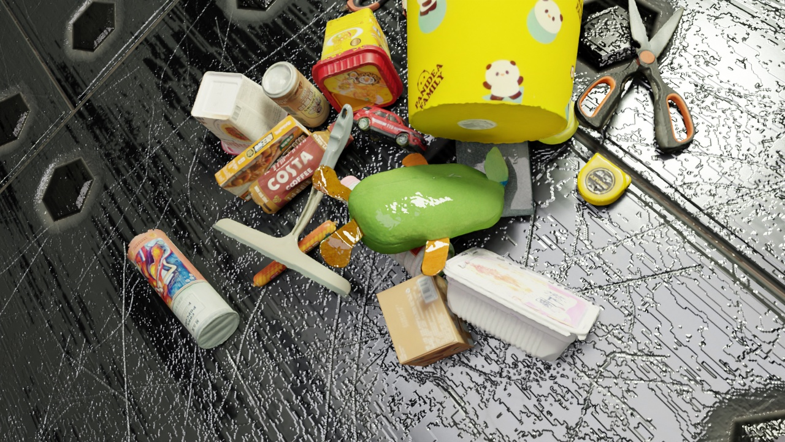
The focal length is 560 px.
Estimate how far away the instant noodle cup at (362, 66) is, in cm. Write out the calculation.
Edge pixels: (347, 14), (381, 107)
True span ≈ 15.0 cm
Apparent span = √((381 − 347)² + (107 − 14)²) = 99 px
Depth = focal length × true span / apparent span = 560 × 15.0 / 99 = 84.8 cm
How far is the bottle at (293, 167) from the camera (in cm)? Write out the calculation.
Edge pixels: (251, 197), (329, 131)
True span ≈ 15.6 cm
Apparent span = √((329 − 251)² + (197 − 131)²) = 102 px
Depth = focal length × true span / apparent span = 560 × 15.6 / 102 = 85.6 cm
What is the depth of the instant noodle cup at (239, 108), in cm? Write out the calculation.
Edge pixels: (203, 75), (261, 137)
True span ≈ 13.4 cm
Apparent span = √((261 − 203)² + (137 − 75)²) = 85 px
Depth = focal length × true span / apparent span = 560 × 13.4 / 85 = 88.3 cm
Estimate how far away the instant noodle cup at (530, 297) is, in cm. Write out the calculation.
Edge pixels: (444, 267), (585, 338)
True span ≈ 18.7 cm
Apparent span = √((585 − 444)² + (338 − 267)²) = 158 px
Depth = focal length × true span / apparent span = 560 × 18.7 / 158 = 66.3 cm
